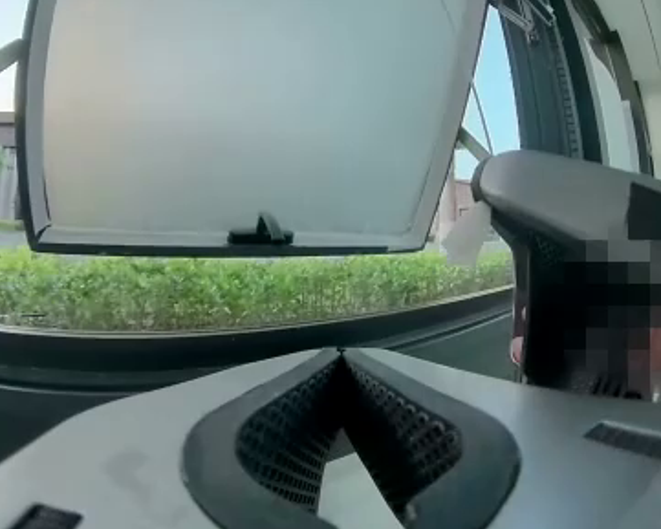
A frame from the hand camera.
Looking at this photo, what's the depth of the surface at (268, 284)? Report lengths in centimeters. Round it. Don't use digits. One hundred fifteen centimetres
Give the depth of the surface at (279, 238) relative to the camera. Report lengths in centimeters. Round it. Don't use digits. Fifty centimetres
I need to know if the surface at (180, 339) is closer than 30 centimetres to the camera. Yep
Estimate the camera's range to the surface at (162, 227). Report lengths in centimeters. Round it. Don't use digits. Forty-two centimetres
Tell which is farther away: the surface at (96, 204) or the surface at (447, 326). The surface at (96, 204)
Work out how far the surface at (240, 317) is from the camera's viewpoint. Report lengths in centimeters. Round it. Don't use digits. One hundred sixteen centimetres
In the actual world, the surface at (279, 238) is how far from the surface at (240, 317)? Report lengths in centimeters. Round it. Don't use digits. Seventy-seven centimetres
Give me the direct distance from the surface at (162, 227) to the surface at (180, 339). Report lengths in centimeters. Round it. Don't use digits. Thirty-seven centimetres
